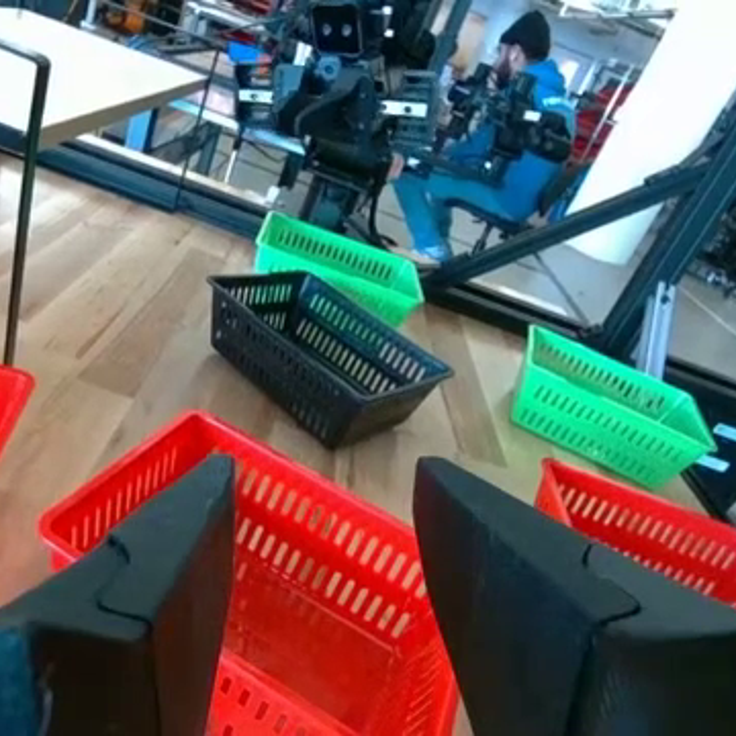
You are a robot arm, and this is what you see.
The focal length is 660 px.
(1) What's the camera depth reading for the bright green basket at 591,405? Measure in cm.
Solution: Its depth is about 53.3 cm.
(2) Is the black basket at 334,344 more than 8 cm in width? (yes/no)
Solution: yes
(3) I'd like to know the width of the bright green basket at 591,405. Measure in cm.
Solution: About 15.5 cm, judging by the image.
